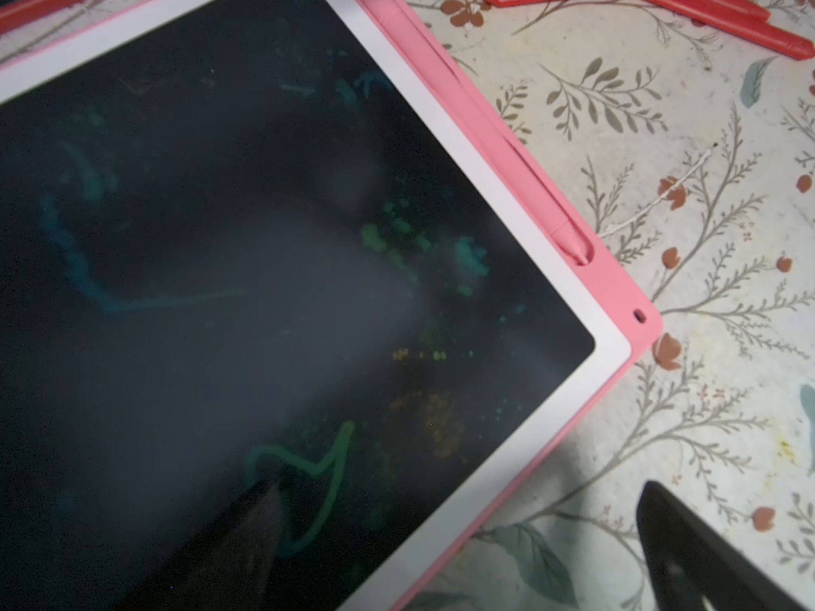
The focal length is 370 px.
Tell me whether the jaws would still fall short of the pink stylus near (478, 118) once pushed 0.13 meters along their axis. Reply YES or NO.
NO
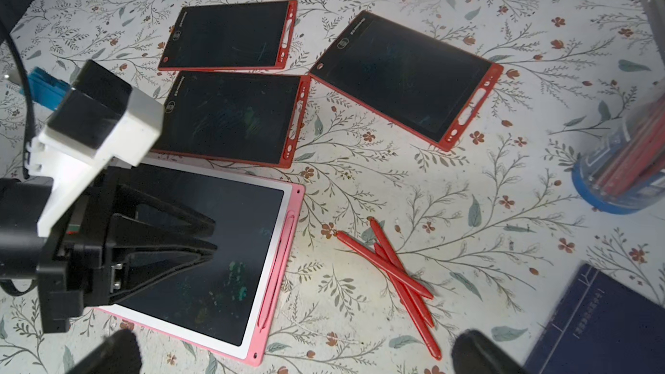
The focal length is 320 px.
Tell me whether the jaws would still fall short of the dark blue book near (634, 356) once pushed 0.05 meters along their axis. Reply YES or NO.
YES
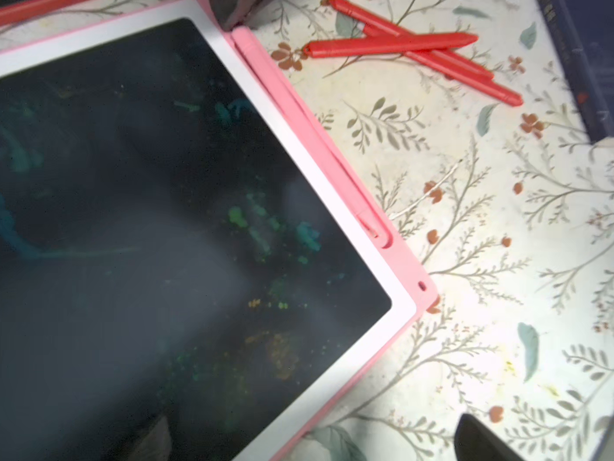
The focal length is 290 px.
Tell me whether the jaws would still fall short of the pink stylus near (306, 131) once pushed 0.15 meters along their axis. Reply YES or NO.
NO
